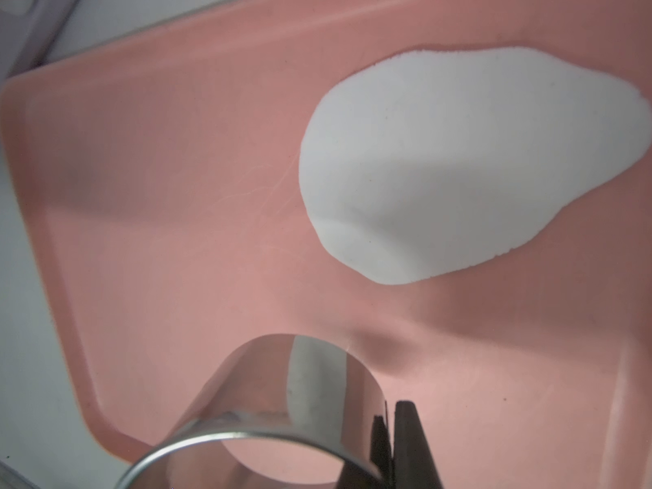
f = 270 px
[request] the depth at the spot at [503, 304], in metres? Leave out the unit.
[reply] 0.103
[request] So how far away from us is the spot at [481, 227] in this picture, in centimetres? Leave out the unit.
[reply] 10.0
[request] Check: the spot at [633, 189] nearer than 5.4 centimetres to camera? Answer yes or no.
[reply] No.
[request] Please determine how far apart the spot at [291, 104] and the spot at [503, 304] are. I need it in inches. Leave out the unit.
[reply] 4.9
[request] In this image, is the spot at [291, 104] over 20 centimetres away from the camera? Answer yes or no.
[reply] No.
